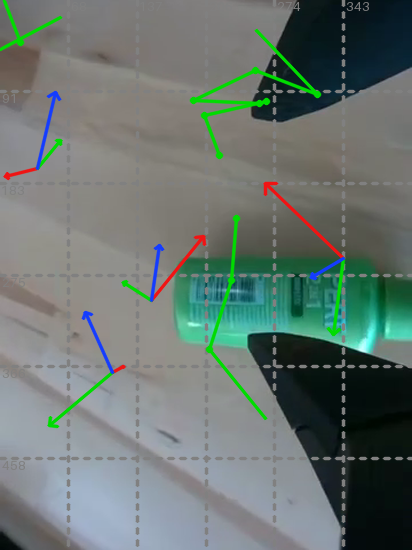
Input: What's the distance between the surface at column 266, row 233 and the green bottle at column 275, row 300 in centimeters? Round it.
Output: Roughly 4 centimetres.
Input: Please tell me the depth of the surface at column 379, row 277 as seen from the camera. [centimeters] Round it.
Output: Roughly 14 centimetres.
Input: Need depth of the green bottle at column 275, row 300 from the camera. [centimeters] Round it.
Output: Roughly 14 centimetres.
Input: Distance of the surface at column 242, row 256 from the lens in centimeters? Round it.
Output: Roughly 17 centimetres.
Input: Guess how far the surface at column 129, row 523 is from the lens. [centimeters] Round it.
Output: Roughly 19 centimetres.
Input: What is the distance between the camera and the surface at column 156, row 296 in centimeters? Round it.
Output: Roughly 19 centimetres.
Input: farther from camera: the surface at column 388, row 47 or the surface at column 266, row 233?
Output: The surface at column 266, row 233.
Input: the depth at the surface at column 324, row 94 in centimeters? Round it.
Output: Roughly 9 centimetres.
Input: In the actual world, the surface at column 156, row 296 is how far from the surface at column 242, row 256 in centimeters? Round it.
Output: Roughly 5 centimetres.
